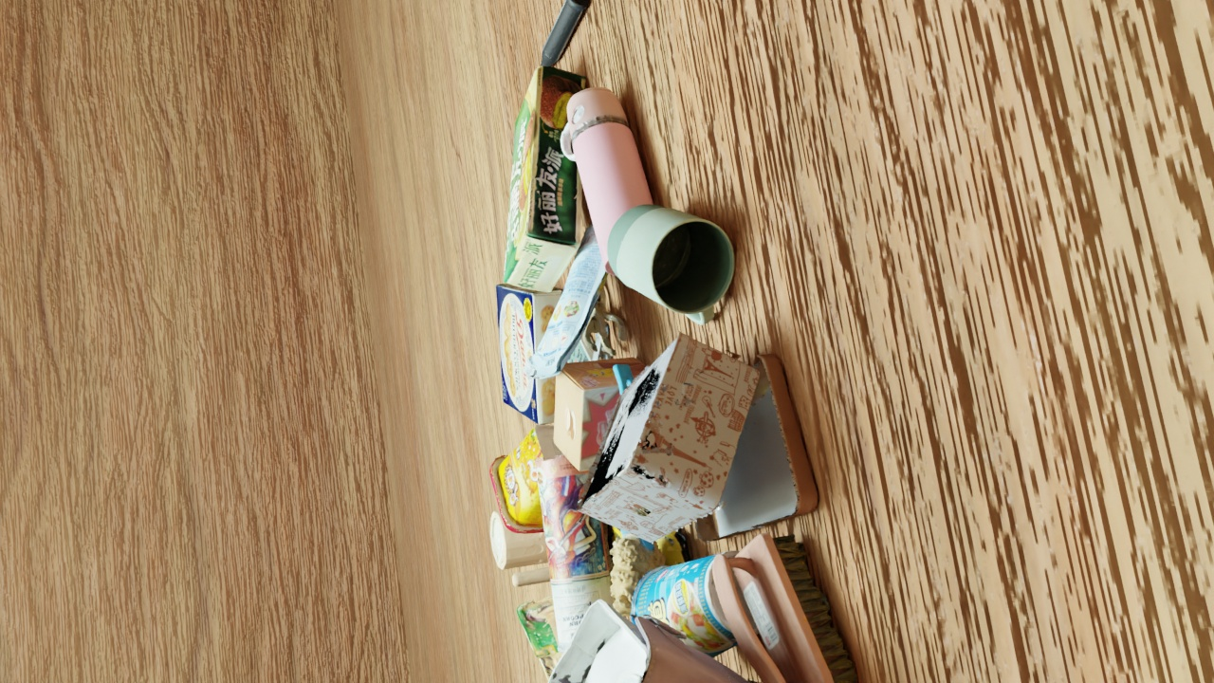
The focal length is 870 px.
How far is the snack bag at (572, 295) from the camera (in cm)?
93.5
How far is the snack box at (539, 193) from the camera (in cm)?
101.0
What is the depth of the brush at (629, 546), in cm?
84.6
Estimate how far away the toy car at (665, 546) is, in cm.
92.5
